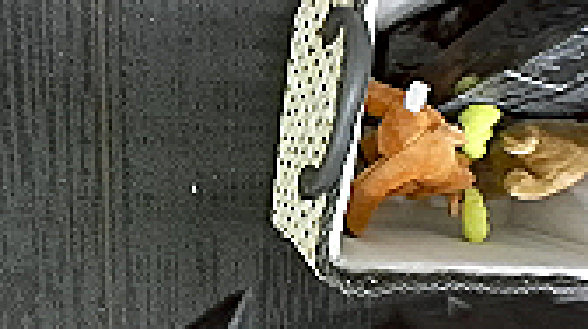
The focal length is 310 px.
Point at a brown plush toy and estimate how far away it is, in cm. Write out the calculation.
Pixel: (540, 148)
Edge pixels: (539, 120), (539, 197)
Span in pixels = 197 - 120 = 77 px
True span ≈ 8.5 cm
Depth = focal length * true span / span in pixels = 310 * 8.5 / 77 = 34.2 cm
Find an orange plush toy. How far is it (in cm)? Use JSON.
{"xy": [418, 169], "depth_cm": 30.6}
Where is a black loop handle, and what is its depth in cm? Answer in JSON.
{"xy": [316, 180], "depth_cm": 23.2}
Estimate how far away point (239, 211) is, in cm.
39.0
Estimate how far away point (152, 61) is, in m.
0.343
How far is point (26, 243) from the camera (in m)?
0.327
